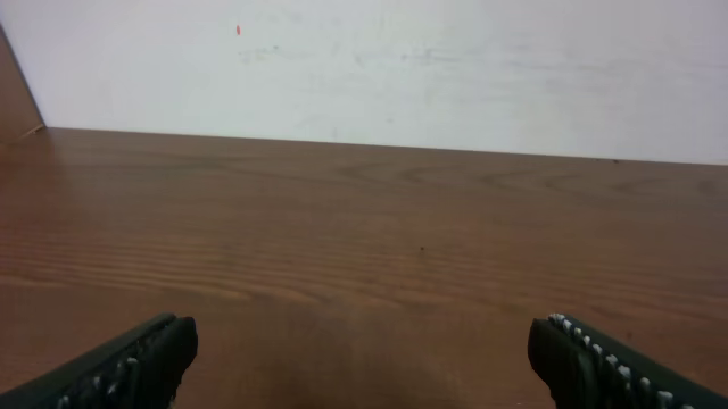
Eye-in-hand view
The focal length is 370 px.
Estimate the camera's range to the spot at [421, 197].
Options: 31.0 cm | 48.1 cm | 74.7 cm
48.1 cm

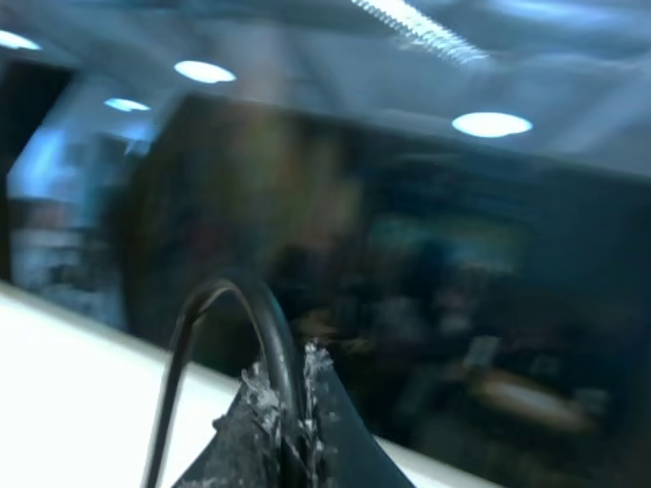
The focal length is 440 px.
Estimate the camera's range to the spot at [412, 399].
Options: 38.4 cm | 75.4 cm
75.4 cm

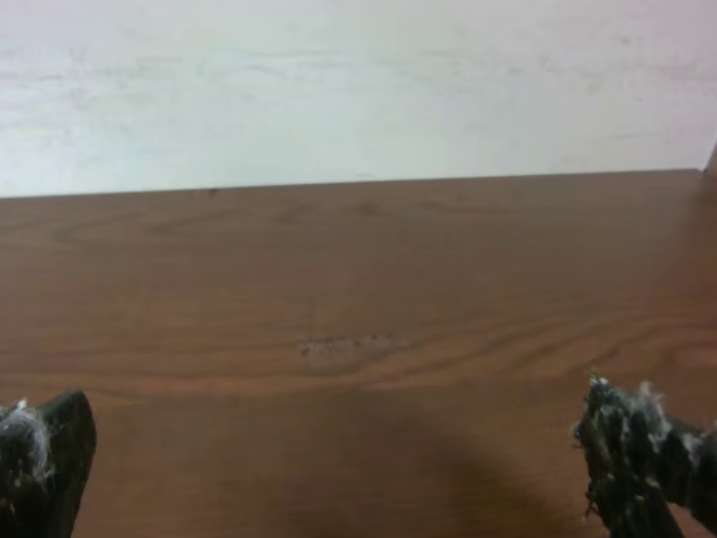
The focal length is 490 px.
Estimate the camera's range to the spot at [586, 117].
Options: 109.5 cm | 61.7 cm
61.7 cm

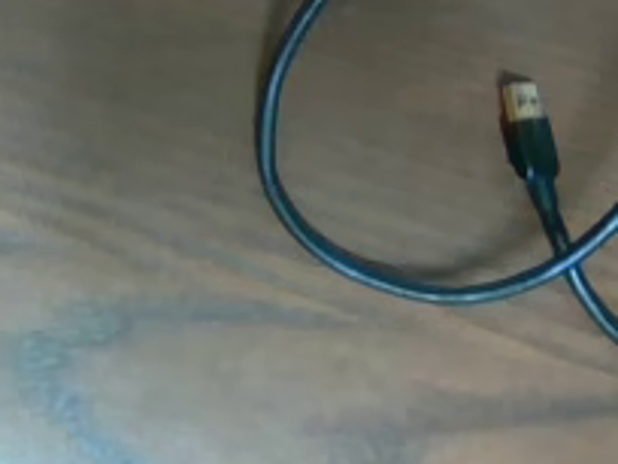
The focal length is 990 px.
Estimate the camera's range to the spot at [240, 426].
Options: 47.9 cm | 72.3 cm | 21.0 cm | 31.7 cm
31.7 cm

